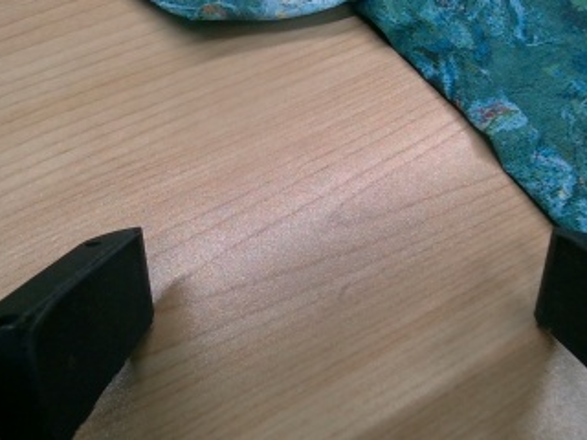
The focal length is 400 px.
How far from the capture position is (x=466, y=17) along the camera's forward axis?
134 millimetres

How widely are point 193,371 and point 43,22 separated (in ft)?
0.454

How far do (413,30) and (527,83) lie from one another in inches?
1.59

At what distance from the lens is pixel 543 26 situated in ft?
0.448

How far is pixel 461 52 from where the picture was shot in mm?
127

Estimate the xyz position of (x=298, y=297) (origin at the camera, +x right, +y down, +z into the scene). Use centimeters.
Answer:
(0.1, 1.9, 9.9)

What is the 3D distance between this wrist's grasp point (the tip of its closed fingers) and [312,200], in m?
0.015

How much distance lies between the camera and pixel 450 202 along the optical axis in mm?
110

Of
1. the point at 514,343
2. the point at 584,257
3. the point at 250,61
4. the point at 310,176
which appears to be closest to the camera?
the point at 584,257

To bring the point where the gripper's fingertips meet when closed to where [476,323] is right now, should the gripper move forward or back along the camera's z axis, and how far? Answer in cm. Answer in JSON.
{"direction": "back", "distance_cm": 1.9}

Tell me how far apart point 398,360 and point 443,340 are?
12 millimetres

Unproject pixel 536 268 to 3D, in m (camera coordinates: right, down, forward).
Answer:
(0.063, 0.013, 0.100)

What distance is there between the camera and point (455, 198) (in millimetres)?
110

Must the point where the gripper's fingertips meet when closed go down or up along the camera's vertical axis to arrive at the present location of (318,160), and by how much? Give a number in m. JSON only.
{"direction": "up", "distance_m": 0.025}

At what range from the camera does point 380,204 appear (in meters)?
0.110

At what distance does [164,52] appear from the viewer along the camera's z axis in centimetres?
13.8

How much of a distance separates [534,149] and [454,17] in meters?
0.055

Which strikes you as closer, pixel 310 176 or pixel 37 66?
pixel 310 176

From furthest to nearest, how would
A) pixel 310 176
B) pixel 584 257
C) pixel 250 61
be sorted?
1. pixel 250 61
2. pixel 310 176
3. pixel 584 257

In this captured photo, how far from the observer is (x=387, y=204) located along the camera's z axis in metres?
0.110

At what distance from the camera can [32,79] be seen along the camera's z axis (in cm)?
13.4

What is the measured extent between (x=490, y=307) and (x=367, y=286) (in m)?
0.030

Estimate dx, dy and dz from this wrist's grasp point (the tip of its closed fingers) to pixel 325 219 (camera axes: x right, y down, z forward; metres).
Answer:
(-0.004, -0.008, -0.005)

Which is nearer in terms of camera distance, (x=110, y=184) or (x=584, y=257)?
(x=584, y=257)

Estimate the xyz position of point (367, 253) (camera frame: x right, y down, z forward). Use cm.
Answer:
(1.9, 0.9, 10.4)

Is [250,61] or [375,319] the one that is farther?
[250,61]

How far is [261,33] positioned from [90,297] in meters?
0.111
